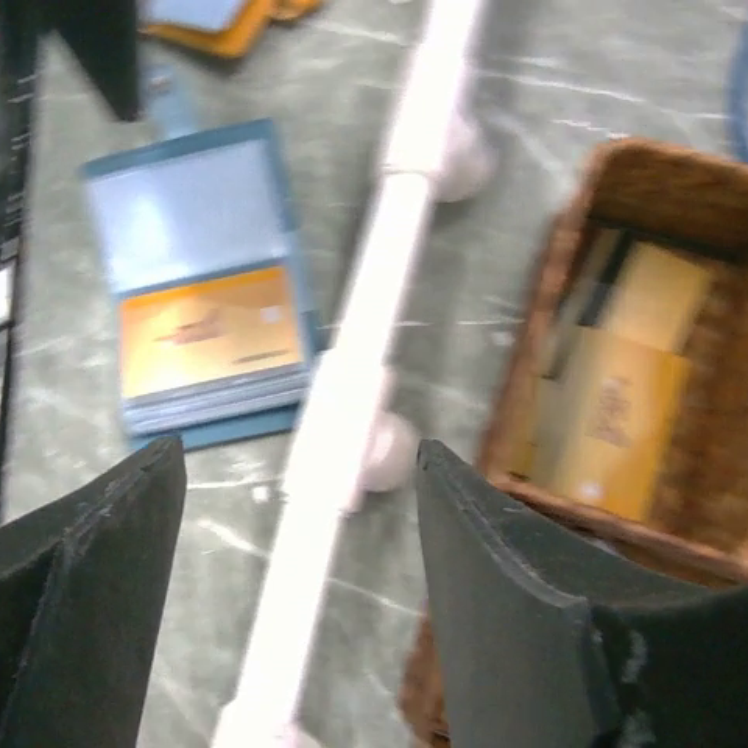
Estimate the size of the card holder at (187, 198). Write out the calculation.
Actual span ≈ 15.2 cm
Opposite edges: (178, 138), (233, 440)
Span in the image = sqrt((233 - 178)^2 + (440 - 138)^2) = 307 px
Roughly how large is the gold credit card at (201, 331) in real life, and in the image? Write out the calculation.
Actual span ≈ 8.8 cm
Opposite edges: (121, 349), (296, 312)
Span in the image = sqrt((296 - 121)^2 + (349 - 312)^2) = 179 px
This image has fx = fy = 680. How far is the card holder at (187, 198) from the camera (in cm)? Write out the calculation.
Depth = focal length * actual span / span in the image = 680 * 15.2 / 307 = 33.7 cm
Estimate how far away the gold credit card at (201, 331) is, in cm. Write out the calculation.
Depth = focal length * actual span / span in the image = 680 * 8.8 / 179 = 33.4 cm
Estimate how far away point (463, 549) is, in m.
0.097
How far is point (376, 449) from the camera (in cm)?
28.7
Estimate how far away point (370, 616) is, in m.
0.317
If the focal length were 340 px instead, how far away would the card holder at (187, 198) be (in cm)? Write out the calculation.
Depth = focal length * actual span / span in the image = 340 * 15.2 / 307 = 16.8 cm
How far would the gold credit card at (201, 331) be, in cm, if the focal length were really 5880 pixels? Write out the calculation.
Depth = focal length * actual span / span in the image = 5880 * 8.8 / 179 = 289.1 cm
